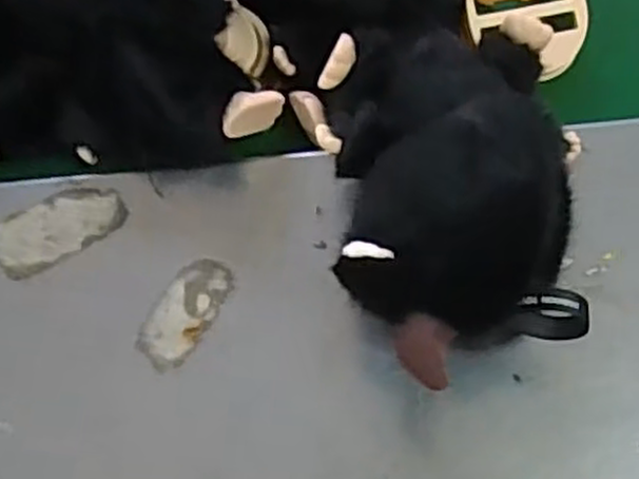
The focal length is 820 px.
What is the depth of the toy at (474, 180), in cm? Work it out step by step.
Endpoints: (443, 29), (443, 389)
Physical span ≈ 12.4 cm
Span in the image = 389 - 29 = 360 px
Depth = focal length · physical span / span in the image = 820 · 12.4 / 360 = 28.2 cm
